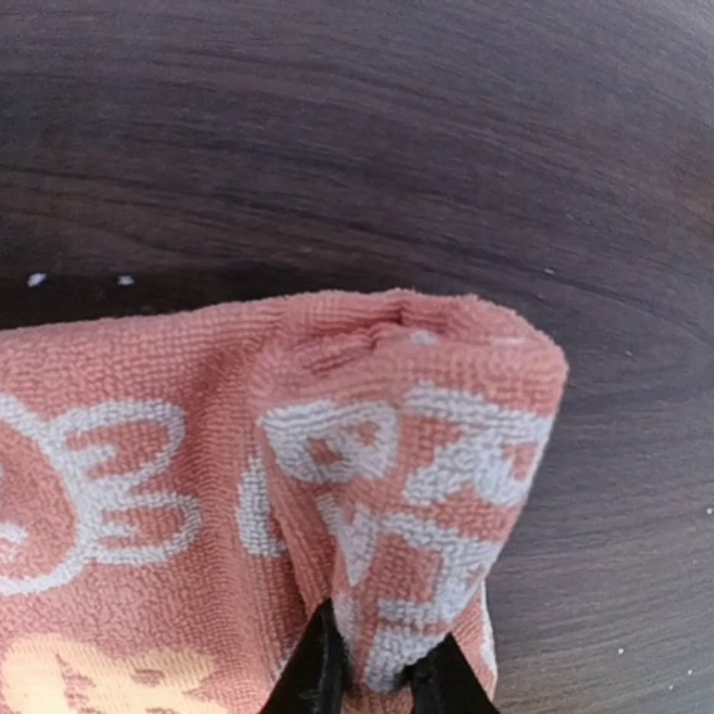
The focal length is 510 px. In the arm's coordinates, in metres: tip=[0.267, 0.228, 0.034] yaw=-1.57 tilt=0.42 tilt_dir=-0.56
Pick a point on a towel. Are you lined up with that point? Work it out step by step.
Towel: pixel (150, 491)
Spot straight below the gripper: (377, 624)
Offset right in the image ≈ -0.042 m
Offset up in the image ≈ 0.030 m
Image right, in the arm's axes = (cos(yaw), sin(yaw)) = (cos(-1.57), sin(-1.57)) = (0.001, -1.000)
Image up, in the arm's axes = (-sin(yaw), cos(yaw)) = (1.000, 0.001)
Move = offset right · image right + offset up · image up = -0.042 · (0.001, -1.000) + 0.030 · (1.000, 0.001) = (0.030, 0.042) m
Target = tip + move = (0.267, 0.228) + (0.030, 0.042) = (0.297, 0.270) m
Distance to move = √(0.030² + 0.042²) = 0.052 m
Lined up (within 0.02 m)? 0.052 ≥ 0.02, so no
